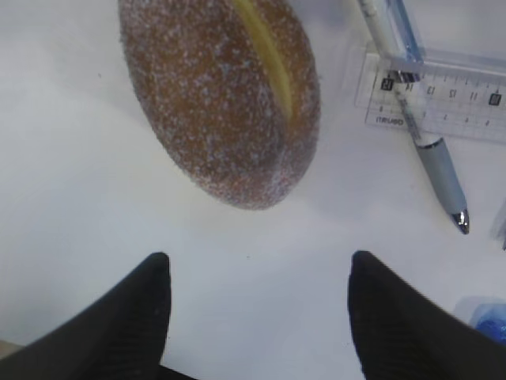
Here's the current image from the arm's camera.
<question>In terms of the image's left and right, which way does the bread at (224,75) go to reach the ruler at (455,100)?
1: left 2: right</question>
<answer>2</answer>
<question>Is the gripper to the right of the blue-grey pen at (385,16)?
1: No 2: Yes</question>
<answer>1</answer>
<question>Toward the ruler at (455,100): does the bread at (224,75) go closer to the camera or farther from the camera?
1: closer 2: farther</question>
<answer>2</answer>
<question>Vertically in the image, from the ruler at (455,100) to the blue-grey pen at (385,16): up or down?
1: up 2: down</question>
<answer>1</answer>
